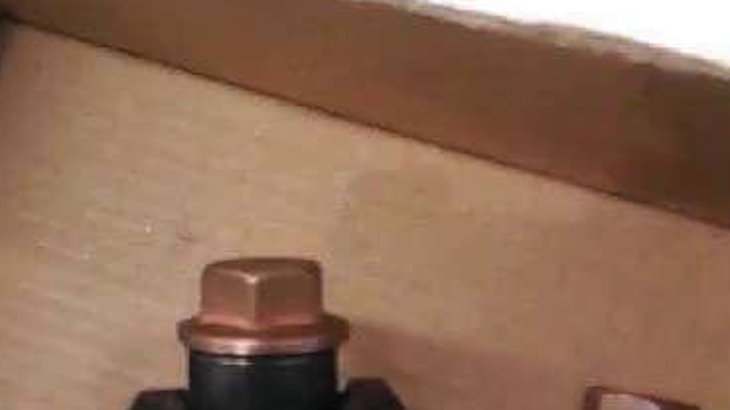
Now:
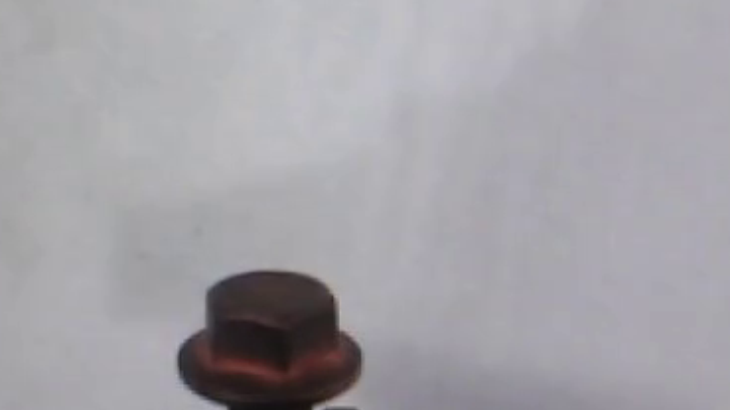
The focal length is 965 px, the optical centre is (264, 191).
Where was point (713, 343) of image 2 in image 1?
out of view
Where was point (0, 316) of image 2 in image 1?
out of view
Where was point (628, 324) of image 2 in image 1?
out of view
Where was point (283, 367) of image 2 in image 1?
moved
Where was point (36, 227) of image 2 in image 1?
out of view
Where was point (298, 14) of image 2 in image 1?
out of view
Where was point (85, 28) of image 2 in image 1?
out of view
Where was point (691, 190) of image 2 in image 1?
out of view
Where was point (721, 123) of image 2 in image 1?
out of view
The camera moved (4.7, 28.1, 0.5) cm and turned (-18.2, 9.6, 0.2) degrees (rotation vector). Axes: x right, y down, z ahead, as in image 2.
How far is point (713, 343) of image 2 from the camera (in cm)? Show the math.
Same point in image 1: out of view, so can't triangulate
Depth by eye ≈ 18.1 cm
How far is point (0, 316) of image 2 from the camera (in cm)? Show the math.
Same point in image 1: out of view, so can't triangulate
Depth by eye ≈ 17.5 cm
